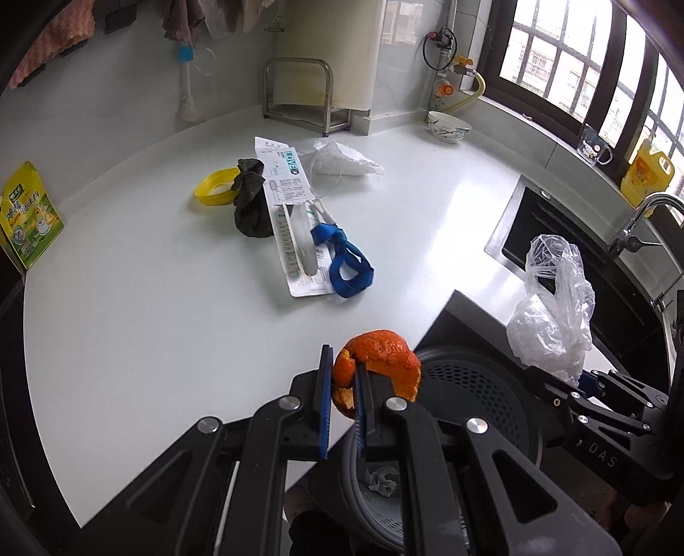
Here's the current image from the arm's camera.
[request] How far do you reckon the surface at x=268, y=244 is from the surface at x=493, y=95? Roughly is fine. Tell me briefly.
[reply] The surface at x=268, y=244 and the surface at x=493, y=95 sit about 85 centimeters from each other.
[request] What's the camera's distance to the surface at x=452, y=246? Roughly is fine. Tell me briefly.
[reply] The distance from the camera to the surface at x=452, y=246 is 31 centimeters.
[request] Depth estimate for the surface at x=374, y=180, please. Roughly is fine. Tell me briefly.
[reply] In this image, the depth of the surface at x=374, y=180 is roughly 39 centimeters.
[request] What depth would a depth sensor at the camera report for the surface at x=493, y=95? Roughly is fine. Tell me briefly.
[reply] The surface at x=493, y=95 sits 56 centimeters from the camera.
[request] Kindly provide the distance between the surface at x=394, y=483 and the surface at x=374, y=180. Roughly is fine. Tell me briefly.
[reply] From the surface at x=394, y=483 to the surface at x=374, y=180 it is 53 centimeters.
